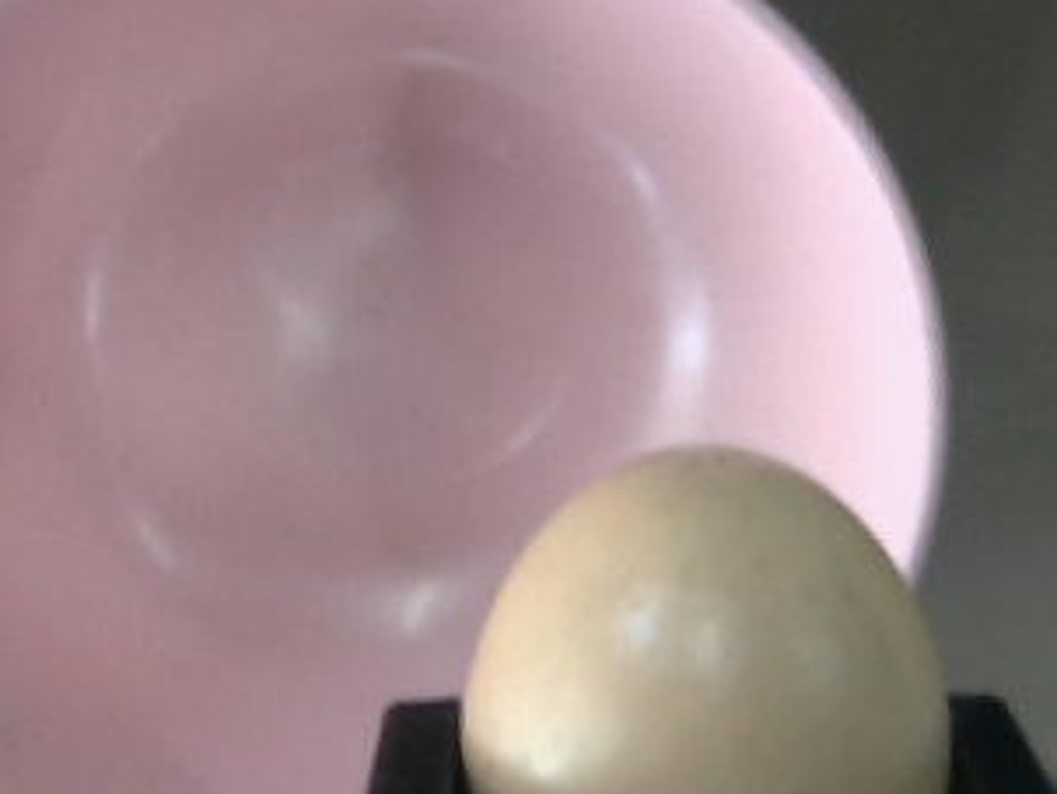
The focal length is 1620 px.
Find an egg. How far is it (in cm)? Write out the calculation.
Position in the image: (708, 690)
Edges: (463, 748), (946, 748)
Apparent span = 946 - 463 = 483 px
Real span ≈ 4.1 cm
Distance = focal length * real span / apparent span = 1620 * 4.1 / 483 = 13.8 cm
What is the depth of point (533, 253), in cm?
23.3
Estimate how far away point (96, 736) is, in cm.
20.9
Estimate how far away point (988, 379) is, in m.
0.25
